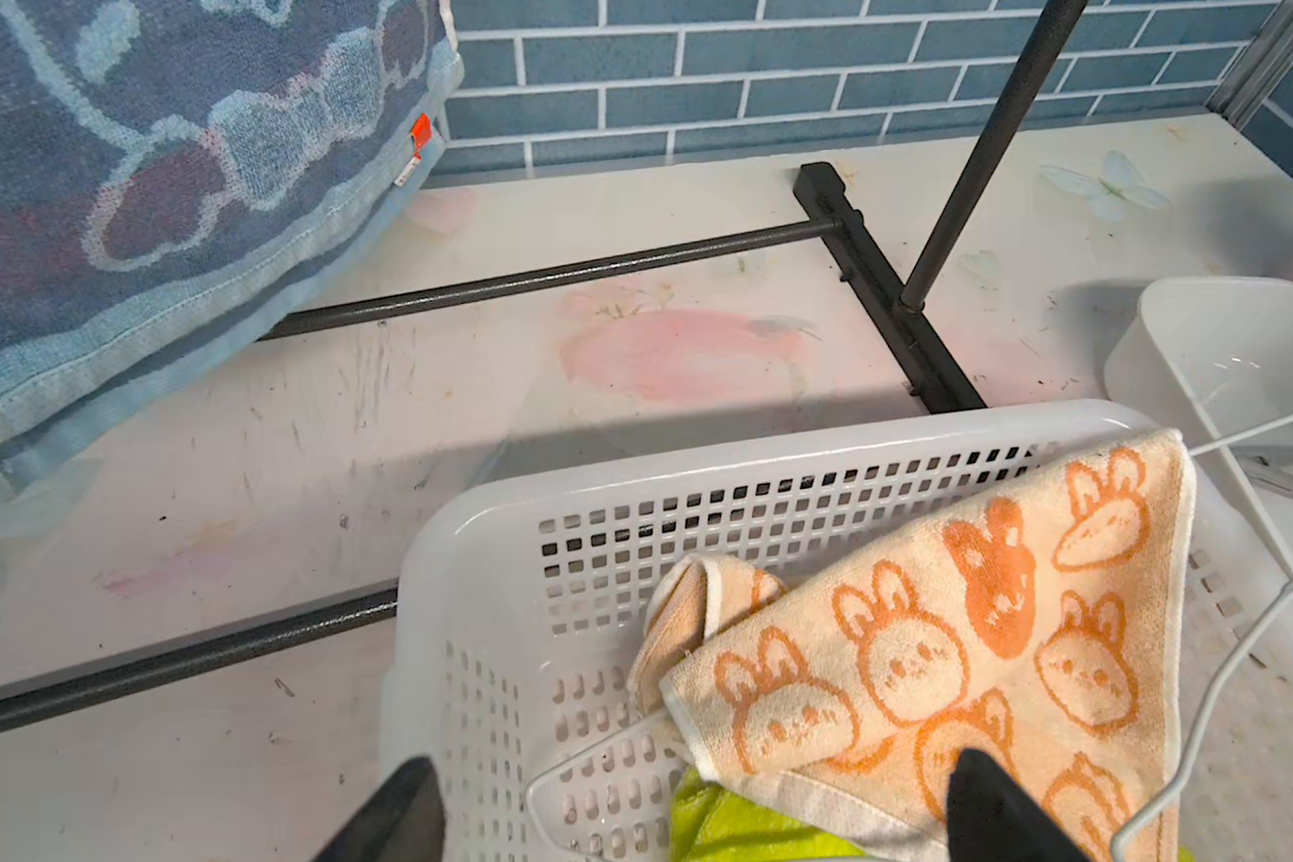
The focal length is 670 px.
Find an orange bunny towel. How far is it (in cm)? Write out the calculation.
Position in the image: (986, 630)
Endpoints: (649, 625), (1176, 656)
Size in the image = √((1176 - 649)² + (656 - 625)²) = 528 px
True size ≈ 23.2 cm
Depth = focal length × true size / size in the image = 670 × 23.2 / 528 = 29.4 cm
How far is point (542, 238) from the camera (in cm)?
48.7
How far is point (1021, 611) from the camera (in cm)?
30.2
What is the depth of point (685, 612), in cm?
30.0
